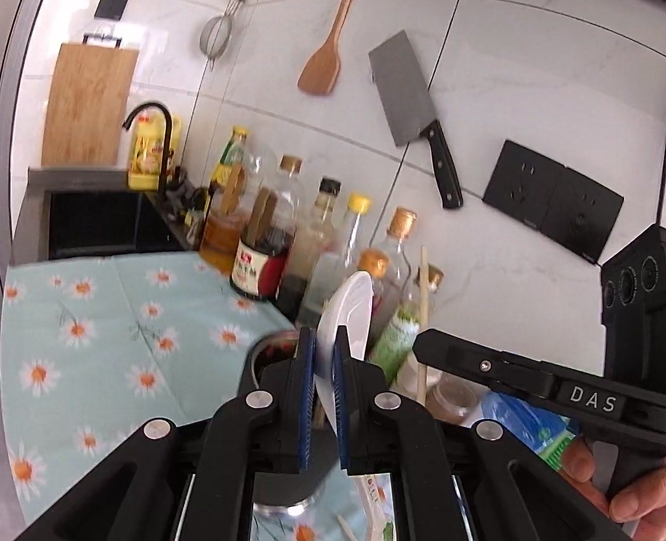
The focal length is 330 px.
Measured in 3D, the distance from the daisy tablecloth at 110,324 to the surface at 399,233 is 434 mm.
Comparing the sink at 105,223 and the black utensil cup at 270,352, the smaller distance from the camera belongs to the black utensil cup.
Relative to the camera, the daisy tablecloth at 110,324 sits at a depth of 395 mm.
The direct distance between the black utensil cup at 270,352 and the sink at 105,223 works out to 872 mm.
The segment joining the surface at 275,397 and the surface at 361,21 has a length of 625 mm.
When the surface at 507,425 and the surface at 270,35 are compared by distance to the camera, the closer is the surface at 507,425.
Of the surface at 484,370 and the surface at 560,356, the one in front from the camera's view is the surface at 484,370.
